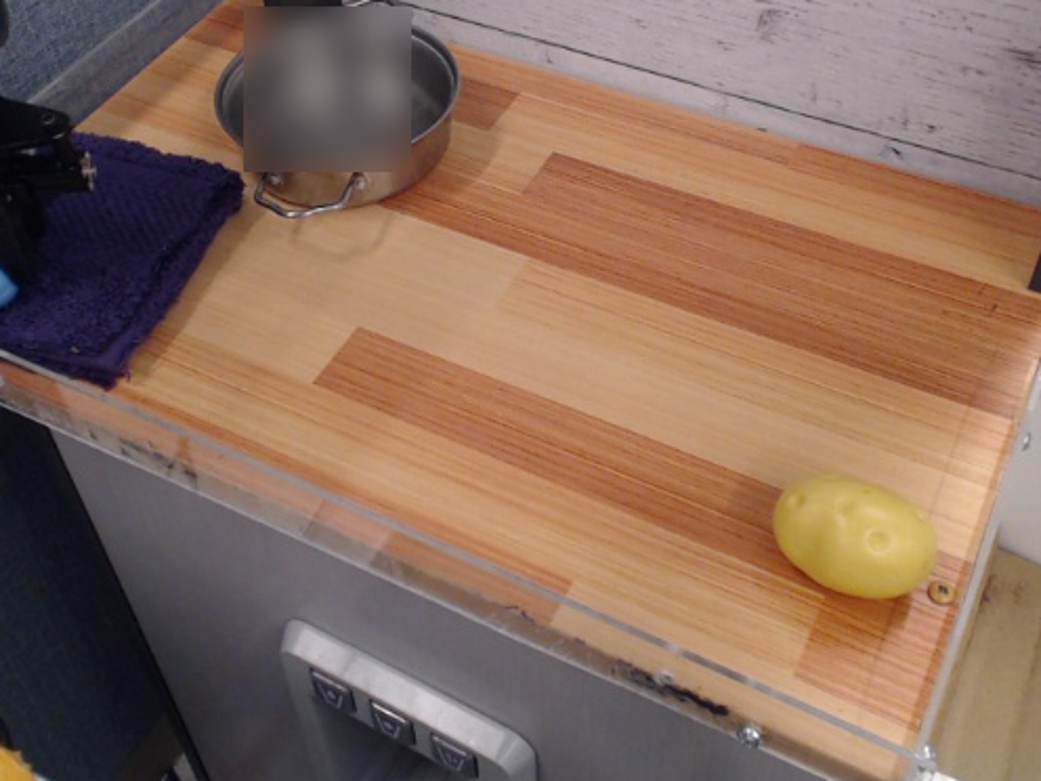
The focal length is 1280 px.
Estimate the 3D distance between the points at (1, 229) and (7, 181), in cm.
1.8
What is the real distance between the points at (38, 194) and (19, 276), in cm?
3.8
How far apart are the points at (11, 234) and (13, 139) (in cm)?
3.8
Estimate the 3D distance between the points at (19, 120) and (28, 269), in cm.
6.0
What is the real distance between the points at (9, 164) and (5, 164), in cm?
0.3
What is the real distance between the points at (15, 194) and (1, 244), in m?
0.02
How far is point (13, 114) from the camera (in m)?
0.42
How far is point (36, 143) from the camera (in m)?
0.41
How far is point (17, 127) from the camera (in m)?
0.42
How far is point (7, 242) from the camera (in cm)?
44.0
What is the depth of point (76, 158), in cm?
43.2
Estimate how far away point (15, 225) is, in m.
0.43
